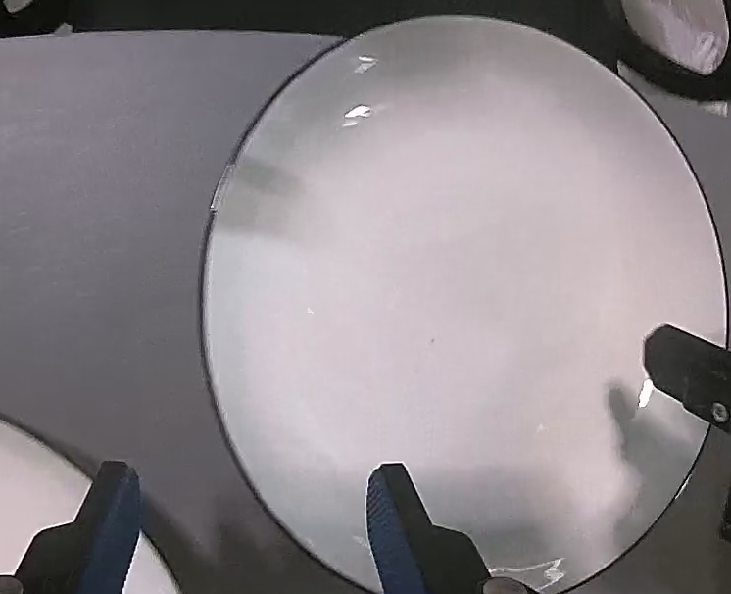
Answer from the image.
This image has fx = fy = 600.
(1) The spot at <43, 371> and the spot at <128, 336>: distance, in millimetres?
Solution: 29 mm.
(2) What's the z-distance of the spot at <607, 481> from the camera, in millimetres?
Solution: 182 mm.
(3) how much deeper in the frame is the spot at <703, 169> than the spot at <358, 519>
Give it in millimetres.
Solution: 74 mm.
